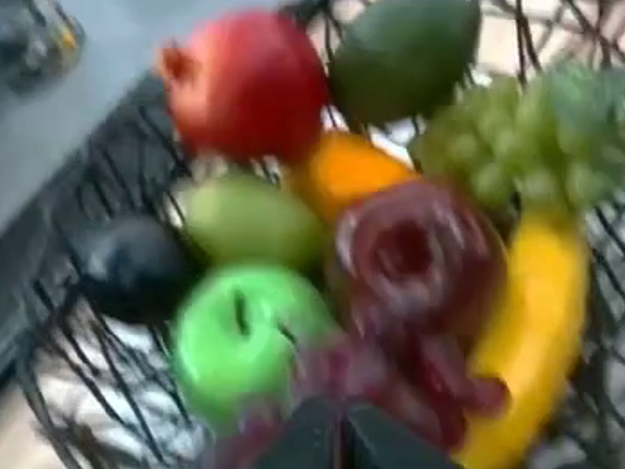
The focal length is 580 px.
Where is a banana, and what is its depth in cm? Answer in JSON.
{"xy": [525, 351], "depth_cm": 22.3}
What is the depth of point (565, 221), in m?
0.248
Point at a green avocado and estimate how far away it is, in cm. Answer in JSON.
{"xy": [407, 52], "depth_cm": 27.3}
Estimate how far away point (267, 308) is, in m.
0.241
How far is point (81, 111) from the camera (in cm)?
242.5
